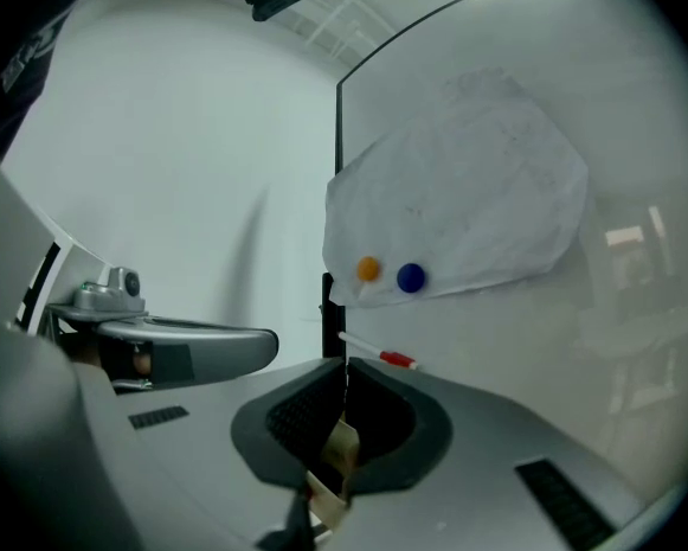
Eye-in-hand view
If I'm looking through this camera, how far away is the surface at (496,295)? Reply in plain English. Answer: Its depth is about 0.111 metres.
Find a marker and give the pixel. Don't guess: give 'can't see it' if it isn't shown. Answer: (380,354)
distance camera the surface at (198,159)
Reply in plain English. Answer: That's 0.408 metres.
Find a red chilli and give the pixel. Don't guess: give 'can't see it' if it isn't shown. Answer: can't see it
